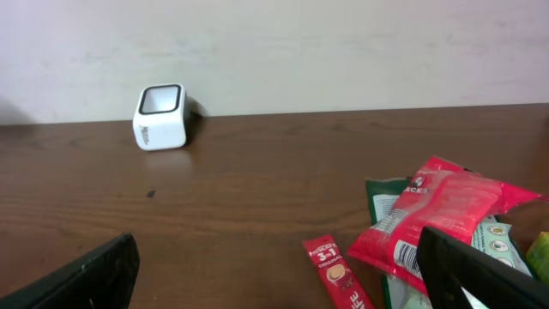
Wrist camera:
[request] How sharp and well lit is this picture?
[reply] The picture is fairly evenly lit and mostly clear, though a little soft in the fine details.
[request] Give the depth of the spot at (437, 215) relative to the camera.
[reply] 23.5 centimeters.
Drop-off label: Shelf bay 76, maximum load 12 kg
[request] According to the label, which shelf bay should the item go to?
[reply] Shelf bay 76
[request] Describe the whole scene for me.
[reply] A brown table stands against a pale wall, with a small white object with a square opening near the back on the left. On the right there are several packets, including a shiny red one lying over others and a slim red one beside it. Two dark gripper fingers reach in from the bottom corners.
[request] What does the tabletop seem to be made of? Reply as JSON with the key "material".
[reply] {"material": "wood"}
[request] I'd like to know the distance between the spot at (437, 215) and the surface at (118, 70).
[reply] 63.2 centimeters.
